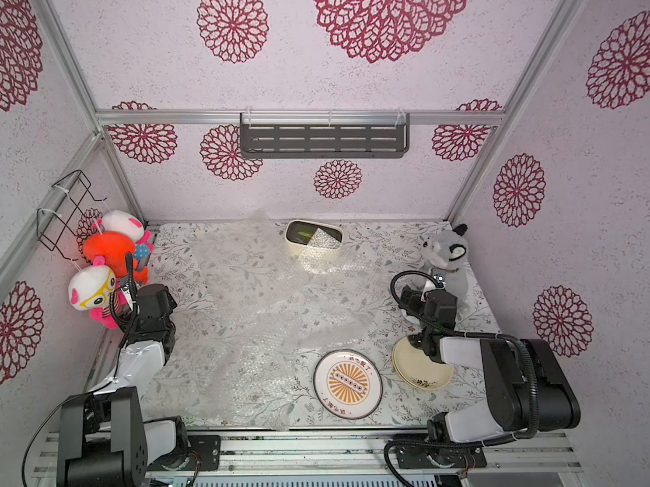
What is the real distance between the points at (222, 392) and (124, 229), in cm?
54.9
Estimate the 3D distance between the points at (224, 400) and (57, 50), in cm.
95.3
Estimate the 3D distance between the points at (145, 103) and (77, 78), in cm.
16.6
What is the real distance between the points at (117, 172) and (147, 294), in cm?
58.7
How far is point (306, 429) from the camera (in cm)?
81.1
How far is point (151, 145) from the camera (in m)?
1.038
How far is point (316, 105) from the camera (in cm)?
94.2
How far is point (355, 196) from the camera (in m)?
1.213
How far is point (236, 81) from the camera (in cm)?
88.4
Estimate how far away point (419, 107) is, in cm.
94.7
